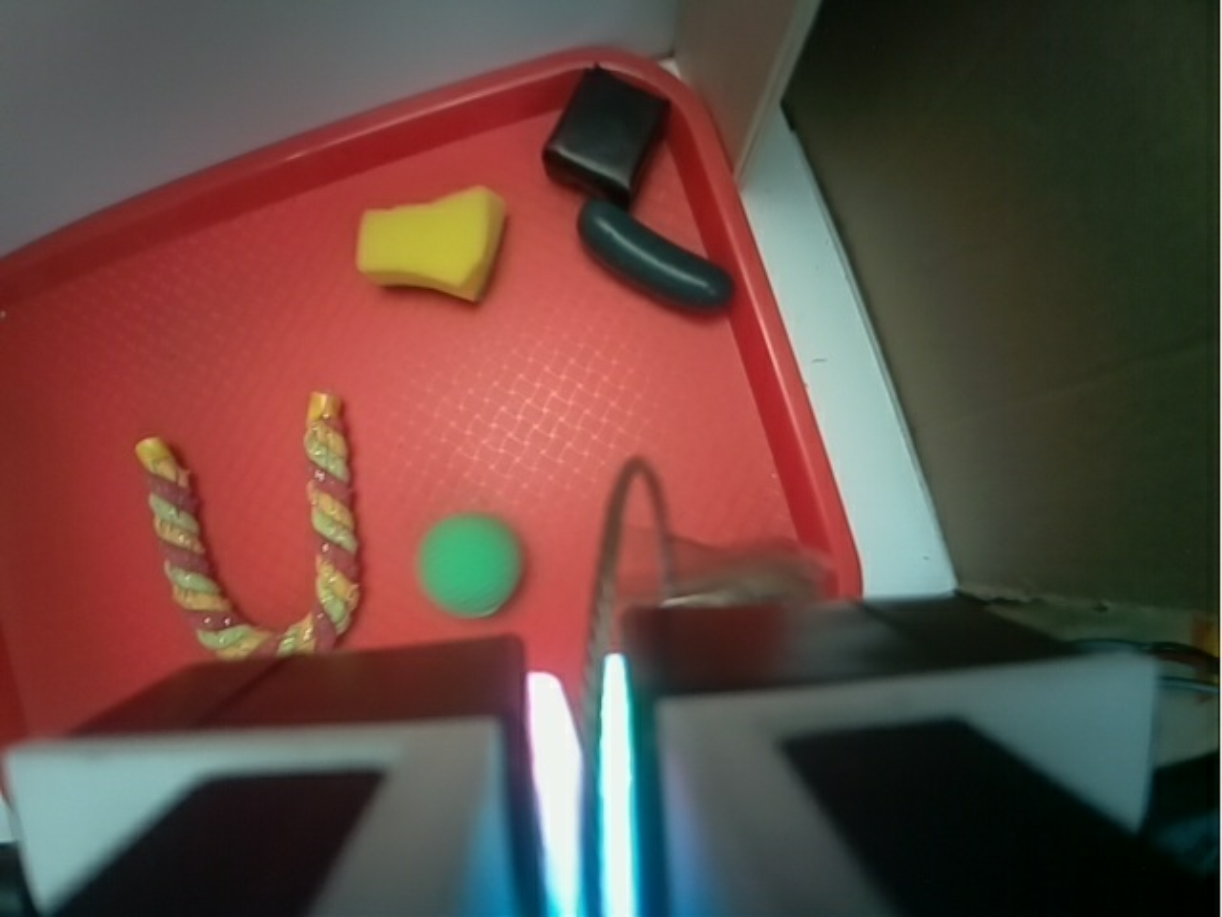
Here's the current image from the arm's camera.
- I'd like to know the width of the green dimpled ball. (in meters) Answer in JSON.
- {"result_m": 0.038}
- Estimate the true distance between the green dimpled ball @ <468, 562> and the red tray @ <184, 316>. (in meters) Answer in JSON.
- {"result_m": 0.161}
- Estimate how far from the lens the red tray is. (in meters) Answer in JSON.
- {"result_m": 0.256}
